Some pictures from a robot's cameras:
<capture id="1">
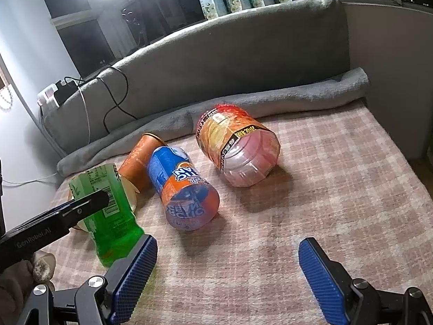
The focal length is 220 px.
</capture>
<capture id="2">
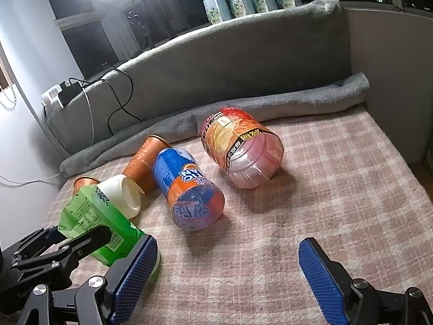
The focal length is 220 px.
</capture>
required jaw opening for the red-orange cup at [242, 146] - 7 cm
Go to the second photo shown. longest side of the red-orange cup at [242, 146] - 11 cm
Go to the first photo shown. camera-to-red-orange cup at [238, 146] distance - 23 cm
